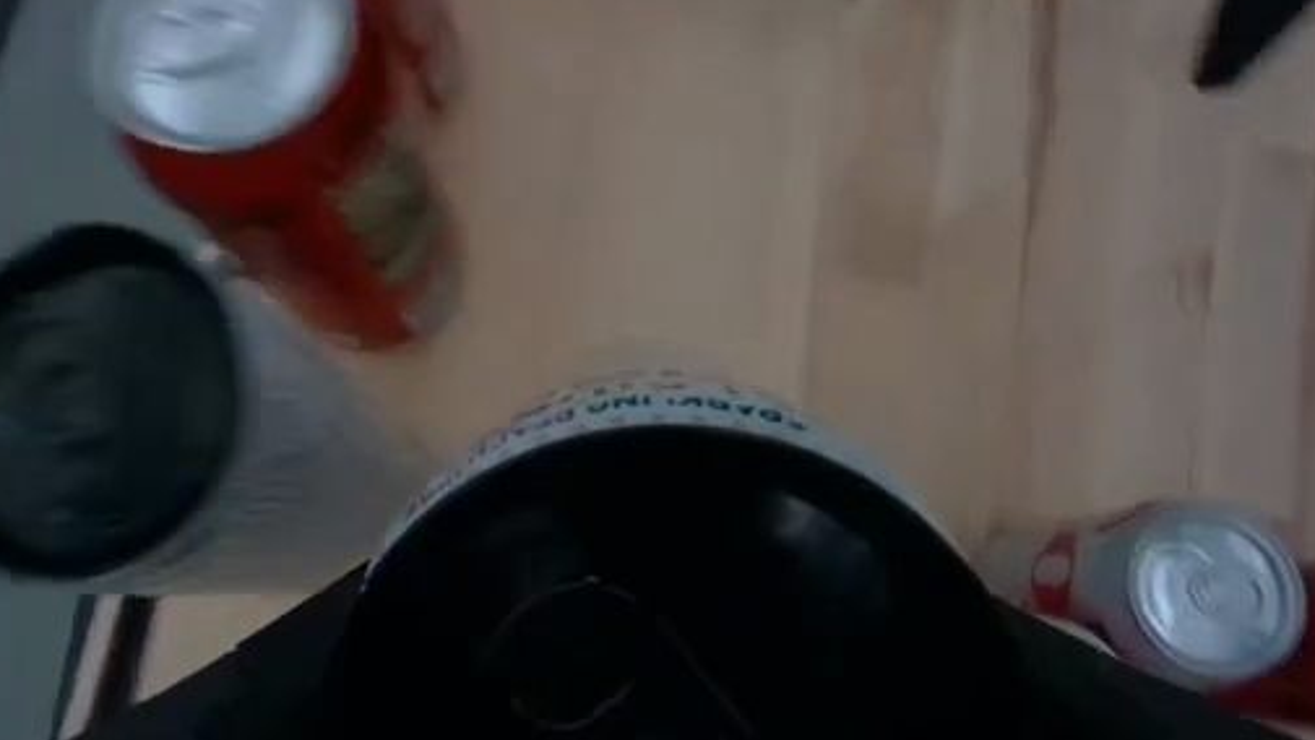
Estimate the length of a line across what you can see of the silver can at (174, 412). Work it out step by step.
True size ≈ 5.7 cm
Opposite edges: (13, 574), (276, 310)
Apparent size = √((276 − 13)² + (574 − 310)²) = 373 px
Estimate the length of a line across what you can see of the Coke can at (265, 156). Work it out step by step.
True size ≈ 5.6 cm
Opposite edges: (159, 191), (399, 113)
Apparent size = √((399 − 159)² + (191 − 113)²) = 252 px
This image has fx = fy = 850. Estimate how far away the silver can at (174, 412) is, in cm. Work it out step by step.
Distance = focal length × true size ÷ apparent size = 850 × 5.7 ÷ 373 = 13.0 cm
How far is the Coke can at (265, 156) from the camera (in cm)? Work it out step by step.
Distance = focal length × true size ÷ apparent size = 850 × 5.6 ÷ 252 = 18.9 cm
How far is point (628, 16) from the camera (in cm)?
30.7
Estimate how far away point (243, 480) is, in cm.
12.7
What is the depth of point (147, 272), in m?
0.132
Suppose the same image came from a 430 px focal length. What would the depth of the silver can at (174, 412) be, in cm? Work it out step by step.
Distance = focal length × true size ÷ apparent size = 430 × 5.7 ÷ 373 = 6.6 cm
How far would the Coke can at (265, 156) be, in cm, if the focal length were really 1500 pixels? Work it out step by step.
Distance = focal length × true size ÷ apparent size = 1500 × 5.6 ÷ 252 = 33.3 cm
